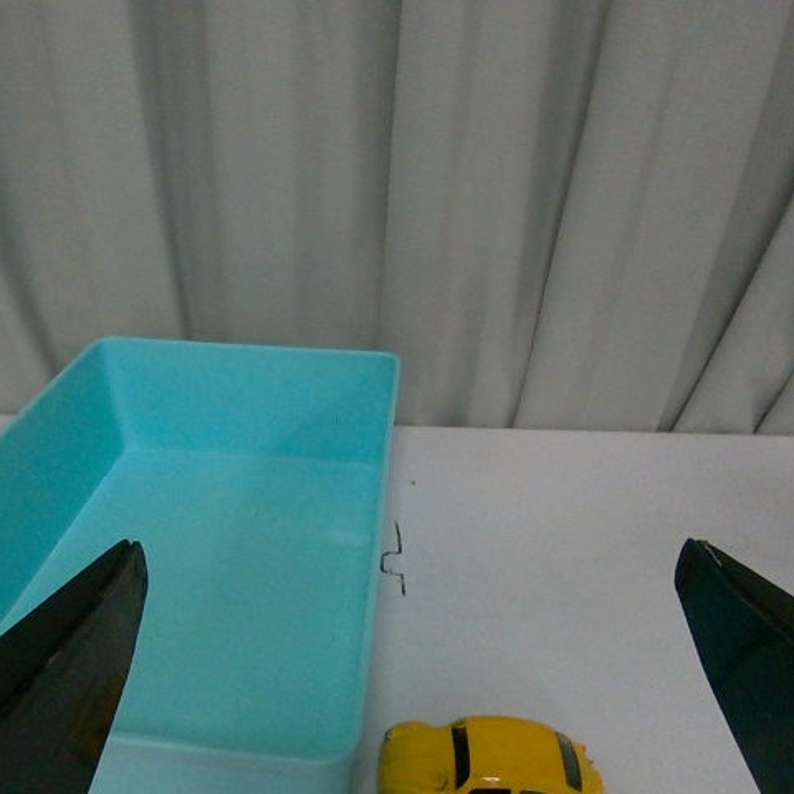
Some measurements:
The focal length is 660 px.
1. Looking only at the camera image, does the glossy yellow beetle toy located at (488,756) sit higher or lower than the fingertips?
lower
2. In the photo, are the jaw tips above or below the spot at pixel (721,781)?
above
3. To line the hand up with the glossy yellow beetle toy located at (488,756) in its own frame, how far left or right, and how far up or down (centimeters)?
right: 5.8 / down: 21.8
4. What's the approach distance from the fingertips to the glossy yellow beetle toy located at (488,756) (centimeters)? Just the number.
10.1
